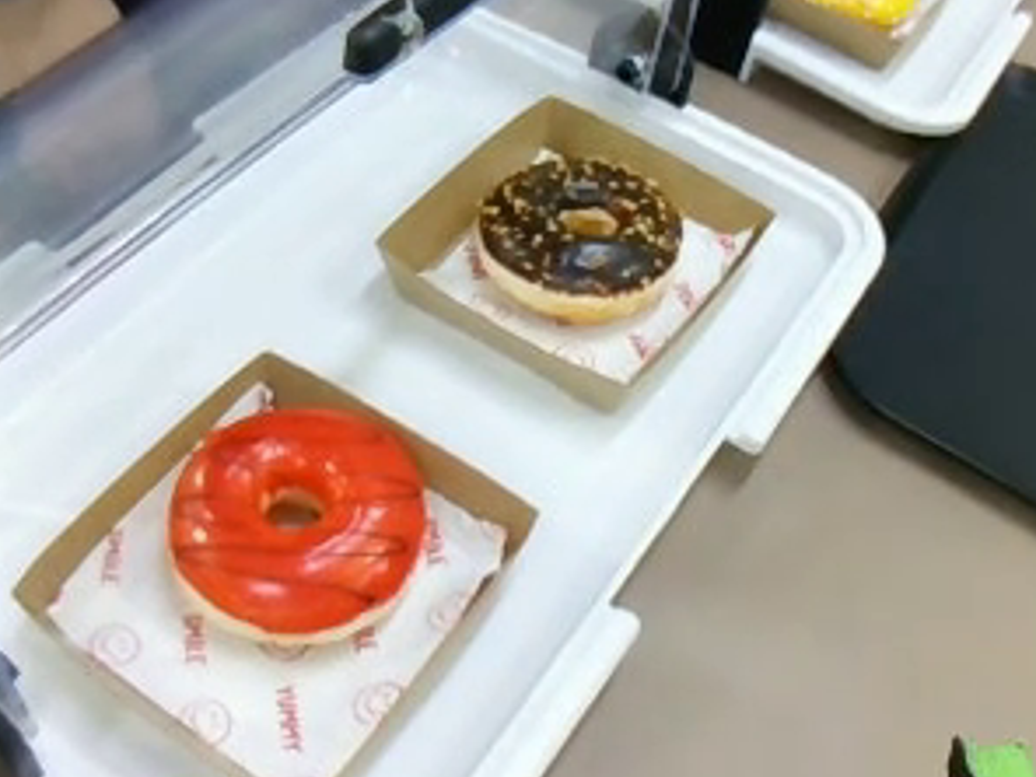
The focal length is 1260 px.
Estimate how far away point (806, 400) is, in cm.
56.6
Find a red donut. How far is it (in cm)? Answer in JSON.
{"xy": [299, 502], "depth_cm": 45.4}
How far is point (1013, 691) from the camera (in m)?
0.489
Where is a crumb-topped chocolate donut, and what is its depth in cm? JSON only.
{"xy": [579, 236], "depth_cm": 56.3}
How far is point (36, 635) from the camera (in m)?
0.433
